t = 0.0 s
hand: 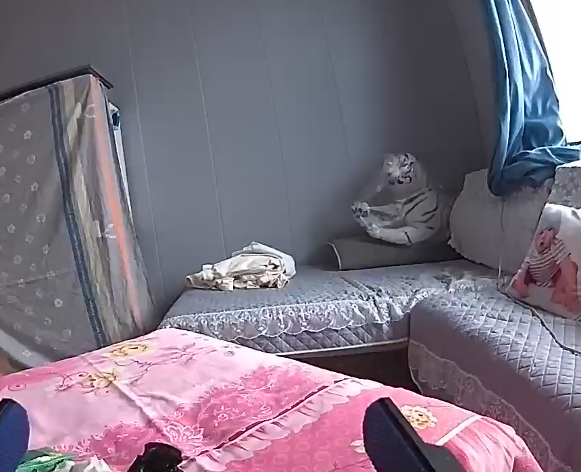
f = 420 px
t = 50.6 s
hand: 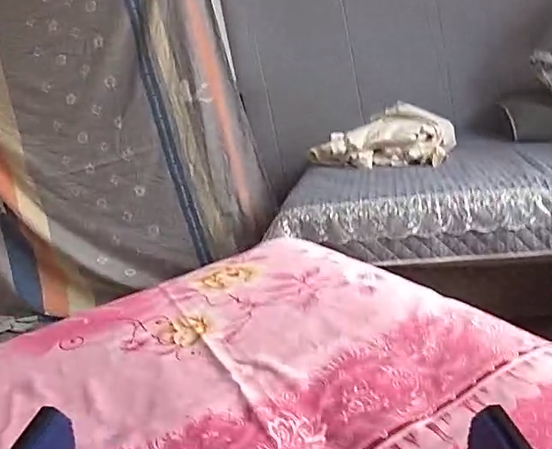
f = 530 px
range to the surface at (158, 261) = 207.4 cm
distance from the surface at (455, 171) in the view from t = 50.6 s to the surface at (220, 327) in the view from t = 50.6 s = 117.6 cm
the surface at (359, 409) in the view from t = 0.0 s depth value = 45.1 cm
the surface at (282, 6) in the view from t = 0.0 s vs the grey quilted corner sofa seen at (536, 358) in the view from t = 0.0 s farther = the surface at (282, 6) in the view from t = 0.0 s
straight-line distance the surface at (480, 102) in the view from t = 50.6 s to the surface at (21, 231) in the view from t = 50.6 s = 207.6 cm
